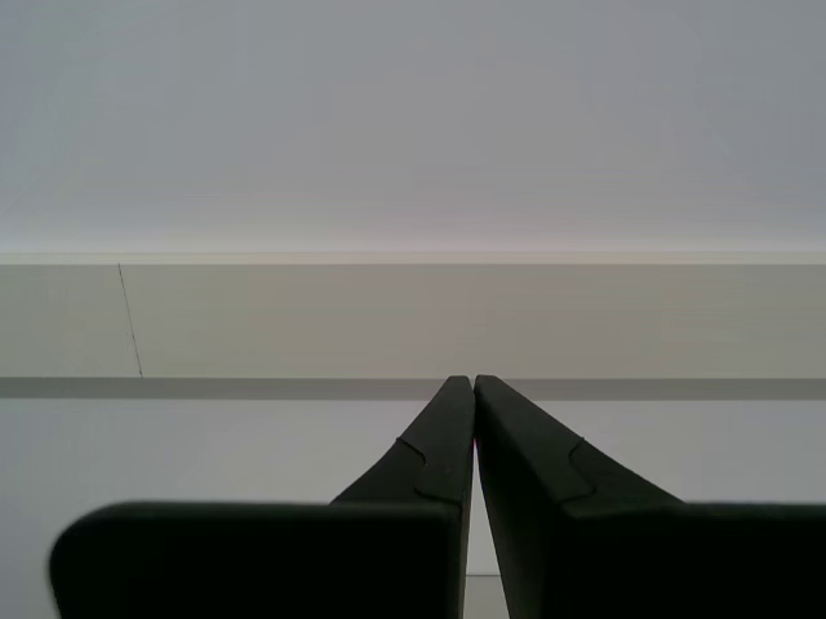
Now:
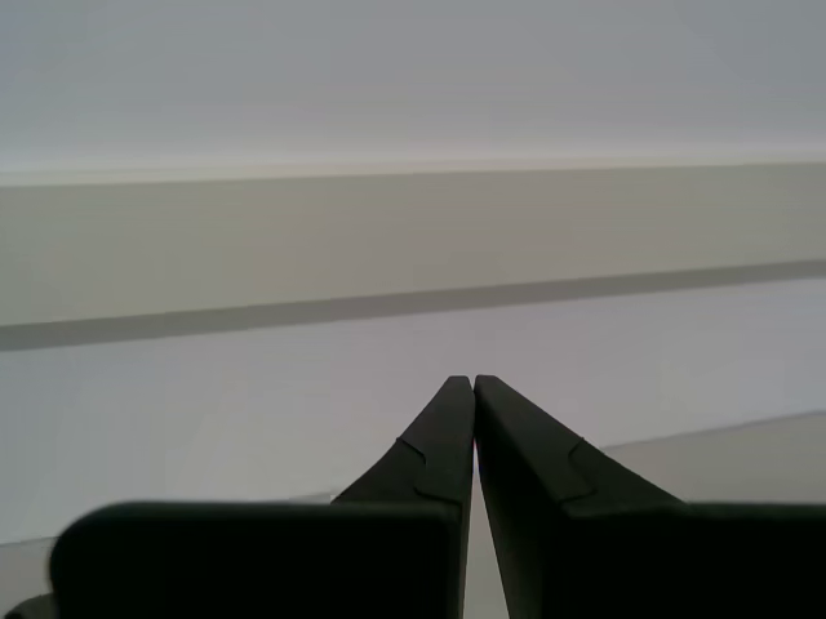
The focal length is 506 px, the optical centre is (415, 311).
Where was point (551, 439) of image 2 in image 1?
on the gripper
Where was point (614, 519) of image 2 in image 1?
on the gripper
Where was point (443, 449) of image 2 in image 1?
on the gripper
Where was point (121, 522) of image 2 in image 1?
on the gripper
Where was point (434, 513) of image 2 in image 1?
on the gripper
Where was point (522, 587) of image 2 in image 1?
on the gripper
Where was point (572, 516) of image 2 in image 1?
on the gripper
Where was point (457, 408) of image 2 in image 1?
on the gripper
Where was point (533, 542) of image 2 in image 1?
on the gripper
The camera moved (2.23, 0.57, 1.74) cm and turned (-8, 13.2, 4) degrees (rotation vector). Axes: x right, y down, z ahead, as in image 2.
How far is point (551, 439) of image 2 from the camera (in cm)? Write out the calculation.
In image 1: it moves with the camera, so can't triangulate
Depth by eye ~ 7.3 cm
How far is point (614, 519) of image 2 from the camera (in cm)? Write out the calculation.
In image 1: it moves with the camera, so can't triangulate
Depth by eye ~ 4.5 cm
